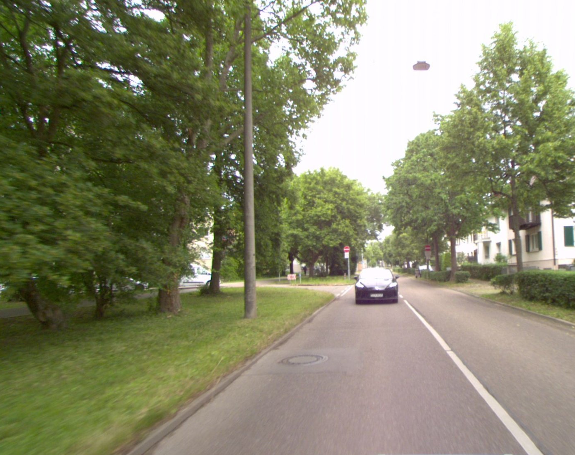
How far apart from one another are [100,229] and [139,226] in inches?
173

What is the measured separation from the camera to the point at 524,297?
1141 cm

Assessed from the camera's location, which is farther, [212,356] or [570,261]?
[570,261]

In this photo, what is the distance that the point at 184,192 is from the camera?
29.5 ft

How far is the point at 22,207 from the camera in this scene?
663cm

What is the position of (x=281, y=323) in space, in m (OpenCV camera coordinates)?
(-0.06, 2.64, 10.49)

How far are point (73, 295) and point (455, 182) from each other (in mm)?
13515

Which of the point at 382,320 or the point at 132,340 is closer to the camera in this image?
the point at 132,340

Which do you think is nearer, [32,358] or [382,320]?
[32,358]

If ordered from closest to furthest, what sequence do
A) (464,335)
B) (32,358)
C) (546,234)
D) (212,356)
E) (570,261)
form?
(212,356), (464,335), (32,358), (570,261), (546,234)

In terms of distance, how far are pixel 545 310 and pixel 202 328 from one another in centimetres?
1013

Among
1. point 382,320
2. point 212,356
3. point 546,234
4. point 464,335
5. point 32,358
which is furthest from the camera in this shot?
point 546,234

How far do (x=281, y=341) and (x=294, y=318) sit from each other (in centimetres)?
314

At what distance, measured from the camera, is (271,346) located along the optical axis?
7700 millimetres

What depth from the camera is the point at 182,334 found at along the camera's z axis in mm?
10187

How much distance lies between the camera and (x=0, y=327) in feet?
43.6

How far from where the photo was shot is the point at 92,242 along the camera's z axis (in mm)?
6758

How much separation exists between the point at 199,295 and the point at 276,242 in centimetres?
567

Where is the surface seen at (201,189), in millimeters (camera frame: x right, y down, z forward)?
(-1772, -814, 9399)

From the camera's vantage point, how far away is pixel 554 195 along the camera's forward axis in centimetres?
1303

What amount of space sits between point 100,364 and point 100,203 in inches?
111

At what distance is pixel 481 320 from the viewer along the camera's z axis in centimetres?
986

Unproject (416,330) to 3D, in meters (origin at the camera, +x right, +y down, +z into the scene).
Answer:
(3.32, 2.64, 8.97)
